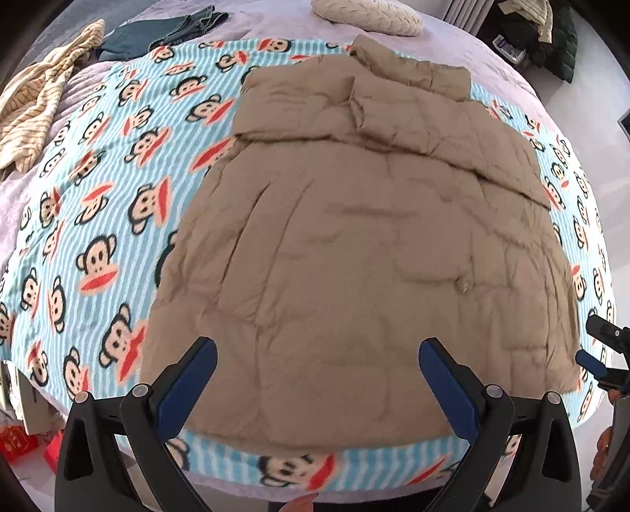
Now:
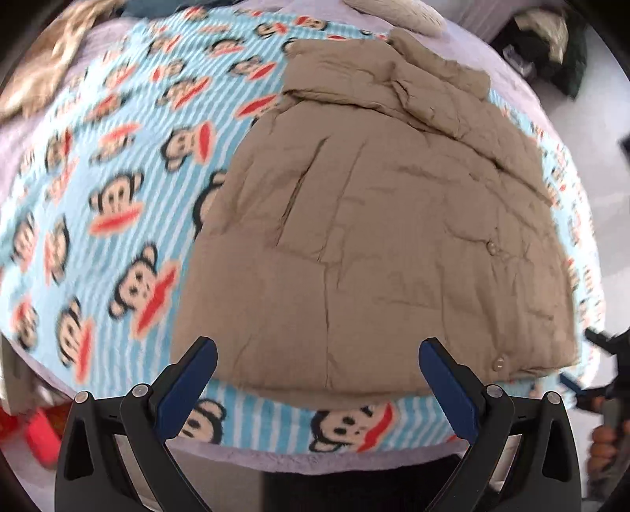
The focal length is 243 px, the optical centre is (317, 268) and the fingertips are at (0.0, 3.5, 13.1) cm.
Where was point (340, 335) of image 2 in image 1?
[271, 396]
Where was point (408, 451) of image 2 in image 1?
[363, 491]
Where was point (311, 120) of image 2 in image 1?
[256, 165]
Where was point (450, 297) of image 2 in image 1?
[396, 353]
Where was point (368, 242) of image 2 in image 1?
[301, 301]
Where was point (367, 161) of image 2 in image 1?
[307, 207]
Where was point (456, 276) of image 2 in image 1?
[405, 329]
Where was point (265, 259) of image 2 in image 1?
[206, 324]
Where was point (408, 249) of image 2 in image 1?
[347, 305]
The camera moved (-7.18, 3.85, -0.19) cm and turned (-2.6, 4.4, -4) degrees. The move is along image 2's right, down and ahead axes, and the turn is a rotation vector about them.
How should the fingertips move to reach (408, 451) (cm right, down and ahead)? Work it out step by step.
Match in image 1: (363, 491)
Lens distortion: too large to triangulate
Estimated depth ≈ 18.4 cm
Right of the camera ≈ 9.3 cm
Down from the camera ≈ 18.6 cm
From the fingertips = (right, down, depth) - fingertips = (9.3, 18.6, 18.4) - (0.0, 3.5, 13.1) = (9.3, 15.1, 5.3) cm
Between the fingers? no
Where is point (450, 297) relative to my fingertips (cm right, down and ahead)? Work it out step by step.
Match in image 1: (396, 353)
Lens distortion: too large to triangulate
Estimated depth ≈ 19.3 cm
Right of the camera ≈ 11.9 cm
Down from the camera ≈ 2.6 cm
From the fingertips = (right, down, depth) - fingertips = (11.9, 2.6, 19.3) - (0.0, 3.5, 13.1) = (11.9, -0.9, 6.2) cm
Between the fingers? no
